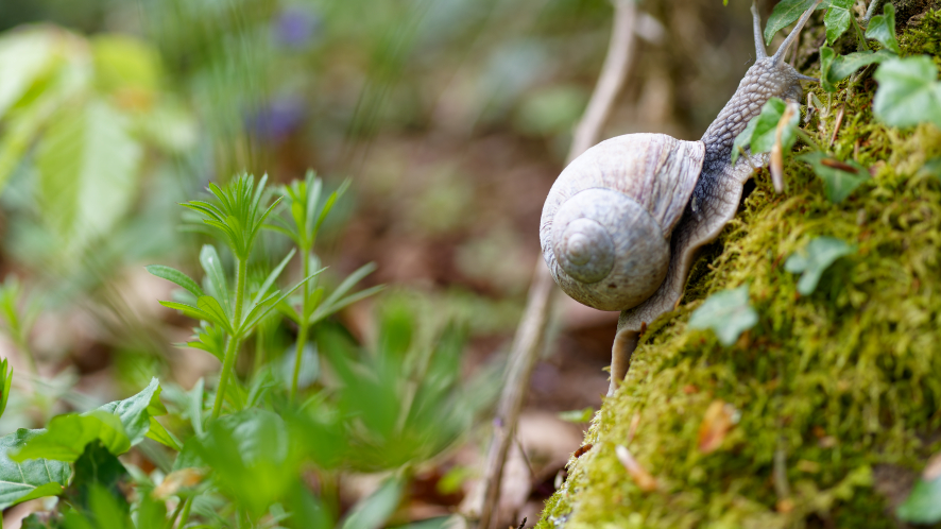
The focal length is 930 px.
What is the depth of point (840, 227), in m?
0.182
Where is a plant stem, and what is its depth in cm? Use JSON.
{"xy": [233, 338], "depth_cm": 19.1}
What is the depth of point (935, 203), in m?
0.177
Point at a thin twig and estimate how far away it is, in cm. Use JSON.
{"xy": [542, 276], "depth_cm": 29.6}
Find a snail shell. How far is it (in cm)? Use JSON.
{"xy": [619, 216], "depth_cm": 21.0}
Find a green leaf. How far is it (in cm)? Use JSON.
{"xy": [87, 174], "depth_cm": 34.7}
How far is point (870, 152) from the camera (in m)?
0.190
